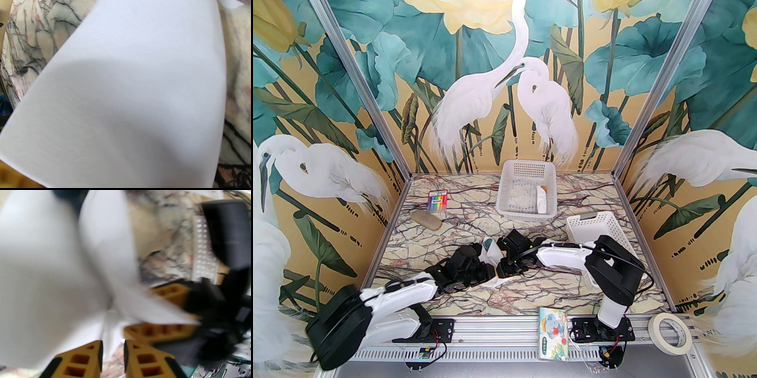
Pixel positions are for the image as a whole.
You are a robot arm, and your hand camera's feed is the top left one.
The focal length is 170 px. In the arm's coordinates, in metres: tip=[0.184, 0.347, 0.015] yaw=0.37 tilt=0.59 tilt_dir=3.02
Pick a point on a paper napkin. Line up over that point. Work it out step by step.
Paper napkin: at (140, 84)
Going straight down, the gripper lands at: (148, 185)
Error right in the image ≈ 0.001 m
Error up in the image ≈ 0.059 m
Image right, in the arm's axes = (cos(yaw), sin(yaw)) = (cos(0.37), sin(0.37)) = (0.932, 0.362)
Image up, in the arm's axes = (-sin(yaw), cos(yaw)) = (-0.362, 0.932)
Move = error right · image right + error up · image up = 0.001 · (0.932, 0.362) + 0.059 · (-0.362, 0.932) = (-0.020, 0.055) m
Goal = tip + move = (0.184, 0.347) + (-0.020, 0.055) = (0.164, 0.402) m
Distance to move = √((-0.020)² + 0.055²) = 0.059 m
Lined up already (within 0.02 m)? 0.059 ≥ 0.02, so no
